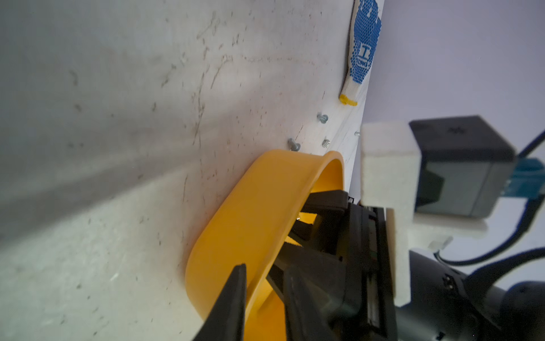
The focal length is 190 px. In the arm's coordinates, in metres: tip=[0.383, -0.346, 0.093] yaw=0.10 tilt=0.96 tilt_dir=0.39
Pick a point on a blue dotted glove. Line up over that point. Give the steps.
Blue dotted glove: at (362, 50)
Spot straight below the gripper: (187, 230)
Gap right in the image ~ 0.307 m
Gap up in the image ~ 0.175 m
Image right, in the arm's axes = (cos(yaw), sin(yaw)) = (cos(0.10), sin(0.10)) = (0.995, 0.100)
Image up, in the arm's axes = (-sin(yaw), cos(yaw)) = (-0.100, 0.995)
Move = gap right * image right + gap up * image up = 0.307 * (0.995, 0.100) + 0.175 * (-0.100, 0.995) = (0.288, 0.205) m
Target = tip + move = (0.383, -0.346) + (0.288, 0.205) = (0.671, -0.141) m
Length of the move = sqrt(0.288**2 + 0.205**2) = 0.354 m
Lined up before the move (within 0.02 m)? 0.354 >= 0.02, so no
